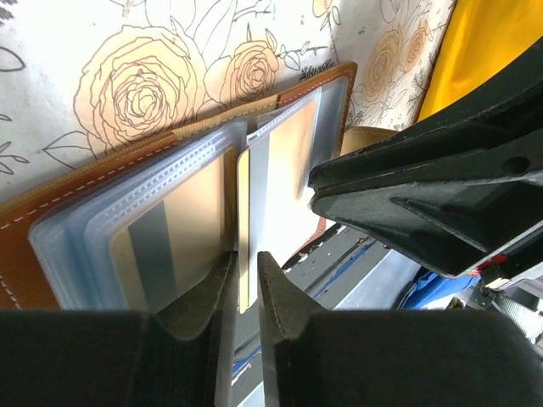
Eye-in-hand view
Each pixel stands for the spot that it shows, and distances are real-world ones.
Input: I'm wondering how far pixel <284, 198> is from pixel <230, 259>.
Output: 4.9 cm
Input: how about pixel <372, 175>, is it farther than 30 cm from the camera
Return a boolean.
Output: false
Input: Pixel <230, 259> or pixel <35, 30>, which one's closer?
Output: pixel <35, 30>
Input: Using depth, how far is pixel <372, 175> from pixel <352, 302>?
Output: 28.1 cm
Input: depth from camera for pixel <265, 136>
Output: 13.2 cm
